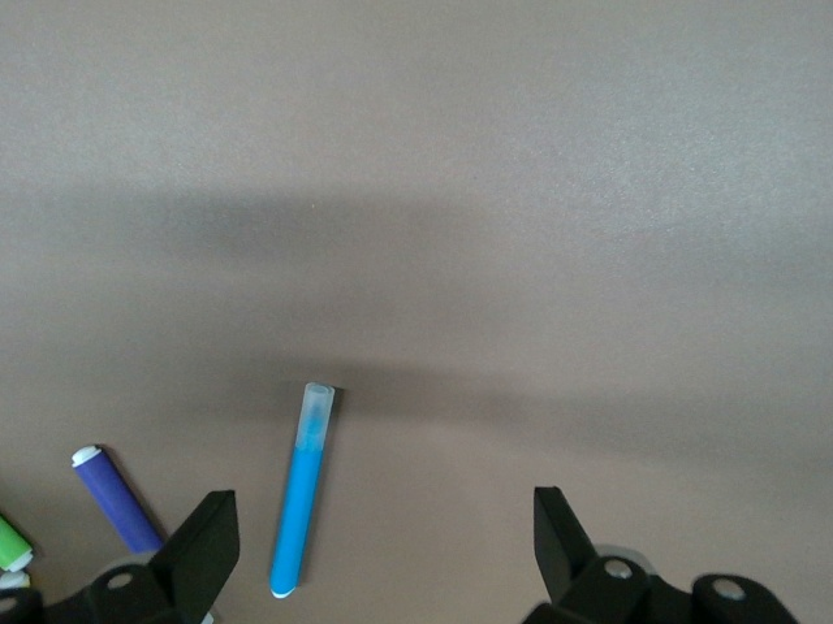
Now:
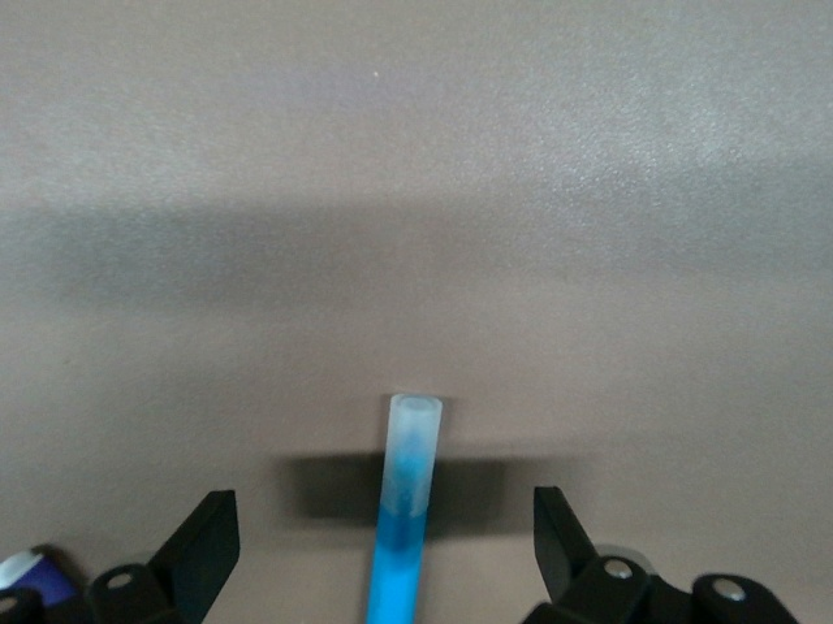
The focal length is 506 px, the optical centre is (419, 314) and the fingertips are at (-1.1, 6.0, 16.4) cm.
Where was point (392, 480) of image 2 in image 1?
[301, 430]
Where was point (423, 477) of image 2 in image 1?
[320, 429]
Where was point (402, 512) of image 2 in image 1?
[307, 449]
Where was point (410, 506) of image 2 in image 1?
[313, 445]
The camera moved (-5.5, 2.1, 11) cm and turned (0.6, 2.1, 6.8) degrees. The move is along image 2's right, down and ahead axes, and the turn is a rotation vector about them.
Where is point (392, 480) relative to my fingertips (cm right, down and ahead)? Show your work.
Same point in image 1: (301, 430)
Lens distortion: small
Without the rotation = (301, 430) rotated by (-0.6, -2.1, -6.8) degrees = (296, 451)
Disparity in x = 296 - 392 = -96 px
Pixels from centre = 296 - 419 = -123 px
Depth = (focal length * move right - pixels from centre * move ahead) / disparity = (506 * (-5.5) - (-123) * 11) / (-96) = (-2783 - (-1353)) / (-96) = -1430 / (-96) = 14.9 cm
Right of the camera = (x - centre x) * depth / focal length = (392 - 419) * 14.9 / 506 = -0.8 cm
Down from the camera = (y - centre y) * depth / focal length = (480 - 314) * 14.9 / 506 = 4.9 cm
Offset = (right, down, depth) - fingertips = (-0.8, 4.9, 14.9) - (-1.1, 6.0, 16.4) = (0.3, -1.1, -1.5) cm
Between the fingers? maybe
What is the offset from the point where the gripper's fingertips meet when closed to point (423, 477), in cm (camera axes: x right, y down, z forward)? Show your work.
Same point in image 1: (320, 429)
Lens distortion: small
Without the rotation = (320, 429) rotated by (-0.6, -2.1, -6.8) degrees = (315, 448)
Disparity in x = 315 - 423 = -108 px
Pixels from centre = 315 - 419 = -104 px
Depth = (focal length * move right - pixels from centre * move ahead) / disparity = (506 * (-5.5) - (-104) * 11) / (-108) = (-2783 - (-1144)) / (-108) = -1639 / (-108) = 15.2 cm
Right of the camera = (x - centre x) * depth / focal length = (423 - 419) * 15.2 / 506 = 0.1 cm
Down from the camera = (y - centre y) * depth / focal length = (477 - 314) * 15.2 / 506 = 4.9 cm
Offset = (right, down, depth) - fingertips = (0.1, 4.9, 15.2) - (-1.1, 6.0, 16.4) = (1.2, -1.1, -1.2) cm
Between the fingers? maybe
